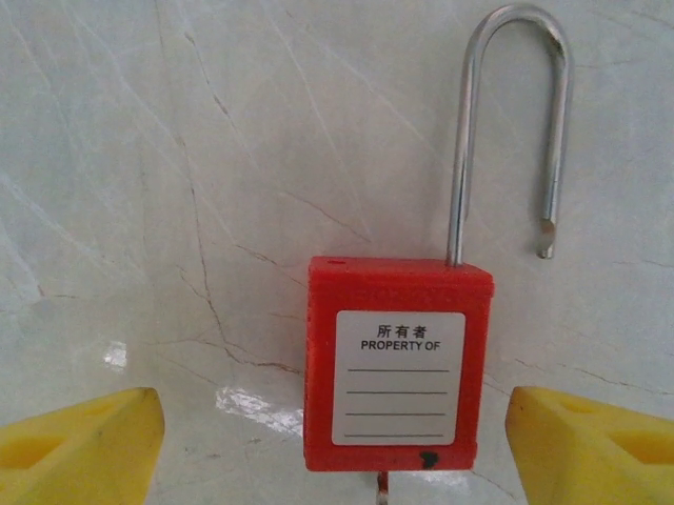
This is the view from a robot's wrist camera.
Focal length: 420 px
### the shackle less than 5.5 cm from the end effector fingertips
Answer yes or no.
No

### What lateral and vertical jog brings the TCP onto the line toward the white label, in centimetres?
The move is 1.3 cm right and 1.4 cm up.

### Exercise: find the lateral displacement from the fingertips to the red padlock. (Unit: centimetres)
Around 1.3 cm right.

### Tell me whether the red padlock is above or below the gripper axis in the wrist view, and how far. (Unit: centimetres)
1.8 cm up in the tool frame.

